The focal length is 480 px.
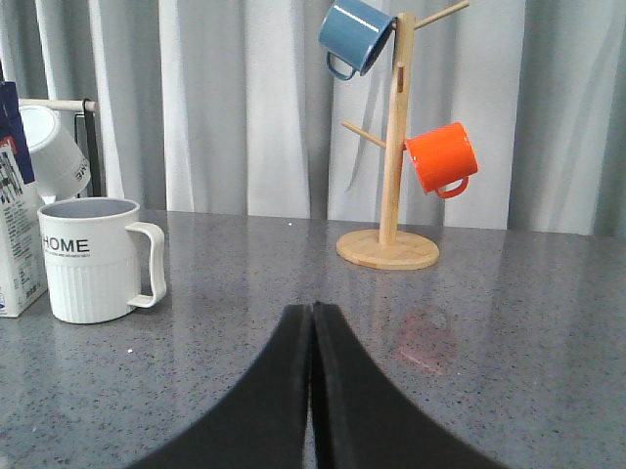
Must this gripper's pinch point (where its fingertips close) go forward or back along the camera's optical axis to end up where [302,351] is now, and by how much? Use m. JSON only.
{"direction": "back", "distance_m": 0.028}

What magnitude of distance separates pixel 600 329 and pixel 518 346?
0.095 meters

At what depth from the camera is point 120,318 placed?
1.428 feet

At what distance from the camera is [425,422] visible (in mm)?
65

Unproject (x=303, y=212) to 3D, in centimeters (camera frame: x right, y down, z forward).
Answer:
(-1.0, -1.8, 78.4)

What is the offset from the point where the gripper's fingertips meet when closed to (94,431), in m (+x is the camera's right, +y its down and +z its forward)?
(-0.135, 0.096, 0.182)

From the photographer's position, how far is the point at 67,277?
40.7cm

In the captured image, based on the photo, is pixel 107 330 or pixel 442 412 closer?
pixel 442 412

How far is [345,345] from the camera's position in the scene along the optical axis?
9.0 cm

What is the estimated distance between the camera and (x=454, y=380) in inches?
14.27

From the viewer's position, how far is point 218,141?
794 mm

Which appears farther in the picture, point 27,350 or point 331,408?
point 27,350

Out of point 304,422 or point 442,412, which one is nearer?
point 304,422

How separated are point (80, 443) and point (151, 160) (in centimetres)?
59.9

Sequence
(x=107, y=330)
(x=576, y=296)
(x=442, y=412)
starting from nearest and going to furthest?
(x=442, y=412) → (x=107, y=330) → (x=576, y=296)

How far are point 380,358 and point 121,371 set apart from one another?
0.650 feet

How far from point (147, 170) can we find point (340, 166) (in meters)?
0.335

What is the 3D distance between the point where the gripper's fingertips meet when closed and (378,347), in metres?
0.301

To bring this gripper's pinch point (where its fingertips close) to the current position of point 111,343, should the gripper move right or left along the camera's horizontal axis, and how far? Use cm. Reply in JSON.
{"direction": "left", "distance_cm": 16.4}

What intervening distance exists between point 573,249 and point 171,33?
64.5 cm

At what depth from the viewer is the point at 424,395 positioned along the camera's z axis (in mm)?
343

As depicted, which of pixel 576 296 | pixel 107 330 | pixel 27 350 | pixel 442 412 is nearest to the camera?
pixel 442 412

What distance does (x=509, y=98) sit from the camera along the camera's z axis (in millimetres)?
681

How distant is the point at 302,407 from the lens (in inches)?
3.00

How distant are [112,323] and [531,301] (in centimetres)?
40.8

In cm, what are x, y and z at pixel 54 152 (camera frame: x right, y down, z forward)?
(-30.2, -8.3, 57.4)

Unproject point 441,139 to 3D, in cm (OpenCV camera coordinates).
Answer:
(15.6, -10.0, 57.2)
